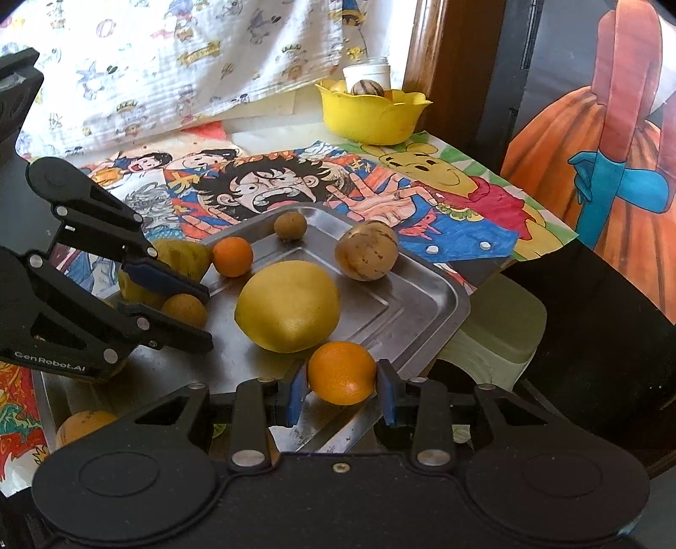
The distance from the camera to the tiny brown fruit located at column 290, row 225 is 0.274 m.
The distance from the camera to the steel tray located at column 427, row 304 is 0.237 m.
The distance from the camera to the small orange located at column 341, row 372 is 0.134 m.
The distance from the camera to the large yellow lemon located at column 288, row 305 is 0.165 m.
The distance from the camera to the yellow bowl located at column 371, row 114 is 0.448 m.
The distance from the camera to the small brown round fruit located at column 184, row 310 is 0.162 m.
